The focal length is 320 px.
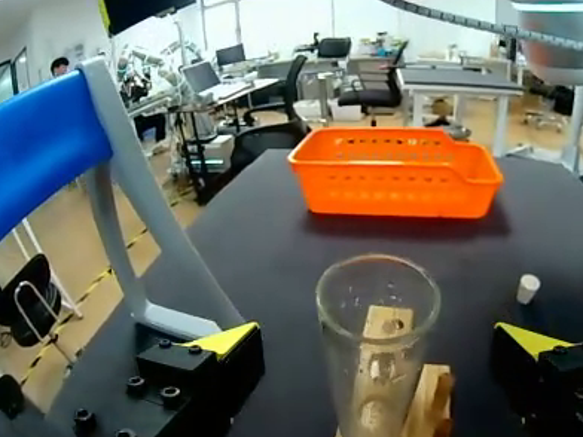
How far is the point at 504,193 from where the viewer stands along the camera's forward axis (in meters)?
0.425

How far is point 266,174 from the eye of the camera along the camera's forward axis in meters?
0.617

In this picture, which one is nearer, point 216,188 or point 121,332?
point 121,332

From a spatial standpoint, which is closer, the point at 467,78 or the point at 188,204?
the point at 467,78

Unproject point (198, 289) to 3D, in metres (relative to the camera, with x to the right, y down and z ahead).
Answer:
(-0.077, 0.055, 0.243)

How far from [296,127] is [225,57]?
15.527 feet

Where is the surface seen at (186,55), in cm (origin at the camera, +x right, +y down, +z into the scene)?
(-111.0, -152.5, 267.0)

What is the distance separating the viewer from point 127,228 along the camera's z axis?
222.9cm

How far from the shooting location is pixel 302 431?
20.6 cm

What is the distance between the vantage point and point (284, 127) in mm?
1494

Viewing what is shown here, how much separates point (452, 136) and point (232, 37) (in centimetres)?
489.6

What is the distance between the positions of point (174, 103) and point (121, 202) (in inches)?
39.97

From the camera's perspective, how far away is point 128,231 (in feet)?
7.159

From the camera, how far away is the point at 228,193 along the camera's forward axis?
0.576m

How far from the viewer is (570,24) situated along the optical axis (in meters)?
0.141

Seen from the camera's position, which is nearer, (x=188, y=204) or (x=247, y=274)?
(x=247, y=274)

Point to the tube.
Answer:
[375,348]

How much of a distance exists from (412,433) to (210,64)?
2483mm
